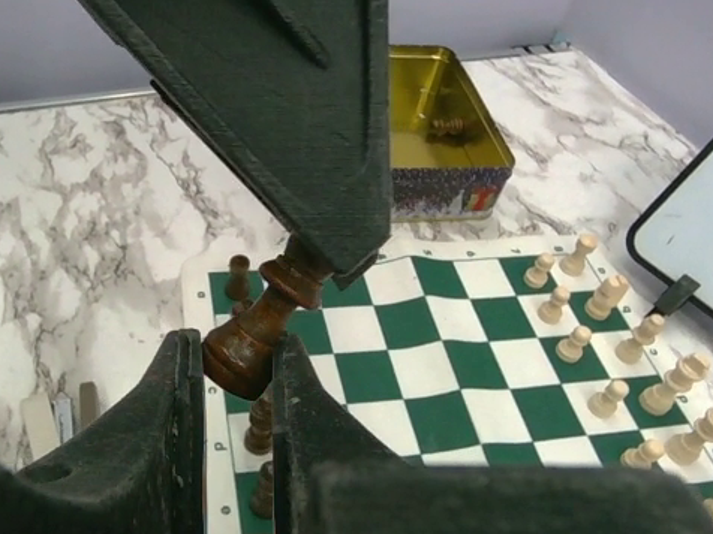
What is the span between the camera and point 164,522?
0.07m

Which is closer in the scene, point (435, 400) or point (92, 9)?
point (92, 9)

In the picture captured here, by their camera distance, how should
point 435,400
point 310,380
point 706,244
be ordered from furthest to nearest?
point 706,244
point 435,400
point 310,380

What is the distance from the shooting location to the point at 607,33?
75.2 centimetres

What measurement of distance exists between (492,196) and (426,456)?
0.22m

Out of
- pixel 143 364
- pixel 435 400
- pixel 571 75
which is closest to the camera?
pixel 143 364

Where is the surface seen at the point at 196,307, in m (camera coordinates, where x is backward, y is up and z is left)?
(-0.429, -0.027, 0.108)

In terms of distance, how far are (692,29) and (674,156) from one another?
12.4cm

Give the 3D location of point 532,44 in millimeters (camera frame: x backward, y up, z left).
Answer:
(-815, 268, -208)

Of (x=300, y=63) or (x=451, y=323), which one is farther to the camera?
(x=451, y=323)

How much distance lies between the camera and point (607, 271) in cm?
52.9

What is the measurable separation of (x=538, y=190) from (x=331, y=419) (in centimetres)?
52.4

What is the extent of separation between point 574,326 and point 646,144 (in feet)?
0.89

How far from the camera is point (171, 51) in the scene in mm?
108

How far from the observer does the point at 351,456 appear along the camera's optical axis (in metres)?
0.08

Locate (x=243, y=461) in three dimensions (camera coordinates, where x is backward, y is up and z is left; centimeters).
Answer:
(-36.6, -11.1, 6.5)

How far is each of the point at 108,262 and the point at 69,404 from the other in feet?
0.41

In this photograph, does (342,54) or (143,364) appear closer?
(342,54)

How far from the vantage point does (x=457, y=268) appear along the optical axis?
1.644 feet

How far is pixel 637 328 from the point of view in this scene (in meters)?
0.46

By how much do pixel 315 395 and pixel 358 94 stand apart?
0.171ft

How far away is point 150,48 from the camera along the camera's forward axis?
0.11 metres

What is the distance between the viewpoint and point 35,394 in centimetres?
36.5
